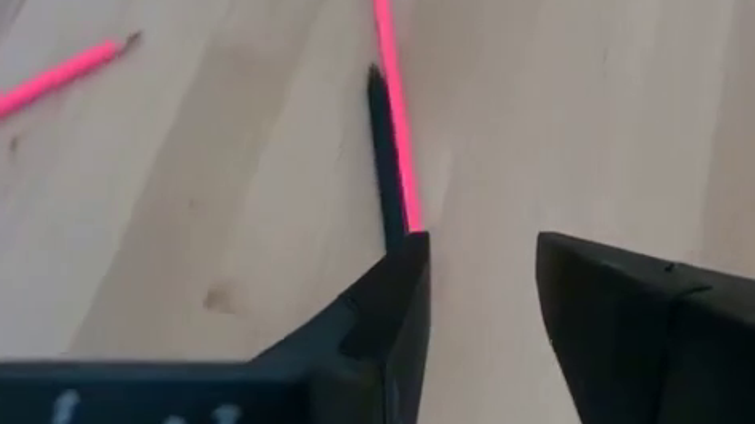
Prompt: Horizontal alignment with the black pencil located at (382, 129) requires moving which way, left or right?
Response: left

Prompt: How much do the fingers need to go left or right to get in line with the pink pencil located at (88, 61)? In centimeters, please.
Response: left 18.5 cm

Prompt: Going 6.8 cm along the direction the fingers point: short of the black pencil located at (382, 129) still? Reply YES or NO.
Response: YES

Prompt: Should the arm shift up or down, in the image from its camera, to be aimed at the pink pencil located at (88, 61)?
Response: up

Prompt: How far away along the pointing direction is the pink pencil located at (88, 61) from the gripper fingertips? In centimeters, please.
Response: about 16.4 cm

